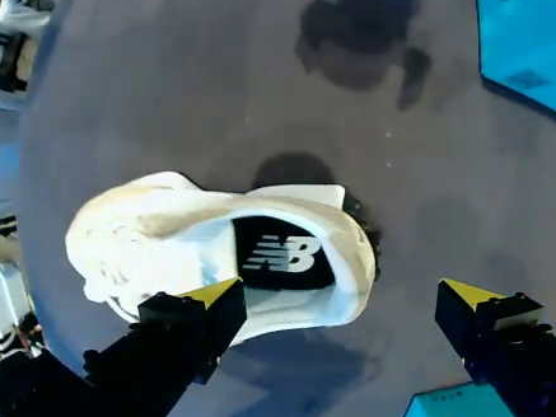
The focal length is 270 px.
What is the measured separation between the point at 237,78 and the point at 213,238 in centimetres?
15.1

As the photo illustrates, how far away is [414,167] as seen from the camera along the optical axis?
0.221m

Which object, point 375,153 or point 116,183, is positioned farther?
point 116,183

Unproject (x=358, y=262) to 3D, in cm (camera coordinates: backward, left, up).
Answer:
(-13.2, -4.0, -2.8)

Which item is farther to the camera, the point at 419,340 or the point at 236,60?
the point at 419,340

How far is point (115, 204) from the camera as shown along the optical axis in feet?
0.639

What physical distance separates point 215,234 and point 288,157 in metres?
0.107

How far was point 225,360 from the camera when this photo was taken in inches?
10.75

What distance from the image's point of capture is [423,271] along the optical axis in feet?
0.774

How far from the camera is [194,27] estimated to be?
0.220 meters

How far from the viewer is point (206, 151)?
237mm

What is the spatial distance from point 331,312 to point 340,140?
148mm

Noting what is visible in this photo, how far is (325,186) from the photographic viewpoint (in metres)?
0.223

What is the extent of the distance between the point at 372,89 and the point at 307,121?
0.067 m

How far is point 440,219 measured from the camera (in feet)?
0.742

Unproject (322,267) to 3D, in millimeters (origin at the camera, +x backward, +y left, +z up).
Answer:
(-198, -32, -45)

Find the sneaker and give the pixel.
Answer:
(173, 240)
